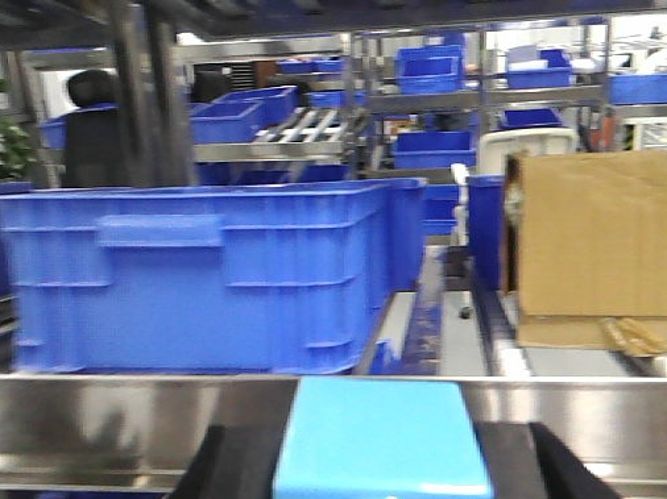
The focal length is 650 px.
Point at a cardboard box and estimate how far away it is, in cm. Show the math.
Position in the image: (649, 238)
Edges: (651, 150), (651, 354)
Apparent size = 354 - 150 = 204 px
Actual size ≈ 19.0 cm
Distance = focal length · actual size / apparent size = 650 · 19.0 / 204 = 60.5 cm
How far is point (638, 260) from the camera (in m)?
0.63
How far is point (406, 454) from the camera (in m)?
0.10
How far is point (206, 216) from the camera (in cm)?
54.5
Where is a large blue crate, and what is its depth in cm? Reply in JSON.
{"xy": [201, 282], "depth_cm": 56.2}
